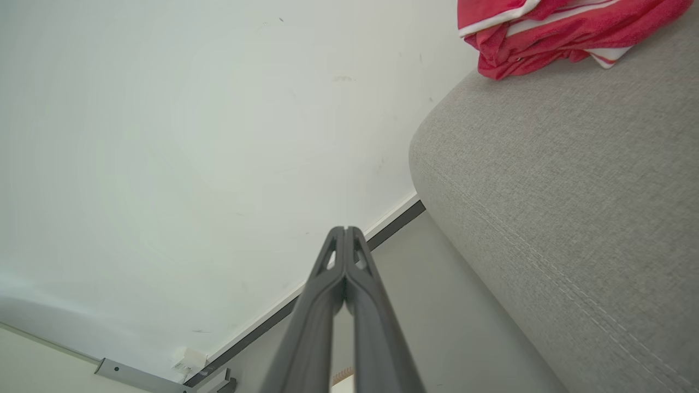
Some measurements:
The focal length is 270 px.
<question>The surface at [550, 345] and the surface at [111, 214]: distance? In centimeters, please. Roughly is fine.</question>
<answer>90 centimeters</answer>
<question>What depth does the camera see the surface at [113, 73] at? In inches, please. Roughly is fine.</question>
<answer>20 inches</answer>
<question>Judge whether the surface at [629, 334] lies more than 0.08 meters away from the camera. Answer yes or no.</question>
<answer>Yes</answer>
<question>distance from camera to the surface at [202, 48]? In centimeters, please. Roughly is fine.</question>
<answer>52 centimeters</answer>
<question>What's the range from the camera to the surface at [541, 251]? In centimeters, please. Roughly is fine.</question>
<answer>20 centimeters</answer>
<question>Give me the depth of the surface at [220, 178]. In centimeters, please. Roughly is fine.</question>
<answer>66 centimeters</answer>
